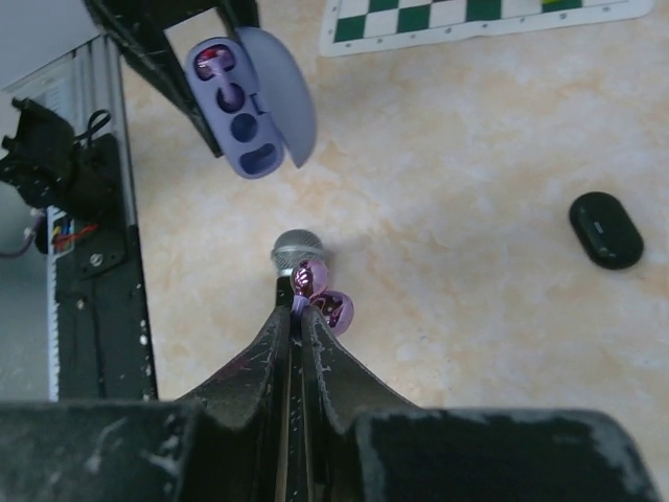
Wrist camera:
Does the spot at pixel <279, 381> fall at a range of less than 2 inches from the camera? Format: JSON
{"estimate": false}
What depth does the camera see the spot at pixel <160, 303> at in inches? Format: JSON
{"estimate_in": 18.9}
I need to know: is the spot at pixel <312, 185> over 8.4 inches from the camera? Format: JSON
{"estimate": true}
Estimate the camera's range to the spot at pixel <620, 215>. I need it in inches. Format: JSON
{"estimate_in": 14.3}
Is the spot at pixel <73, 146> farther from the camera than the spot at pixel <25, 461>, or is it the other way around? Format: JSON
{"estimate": "spot at pixel <73, 146>"}
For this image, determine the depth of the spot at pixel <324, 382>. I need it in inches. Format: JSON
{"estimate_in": 3.4}
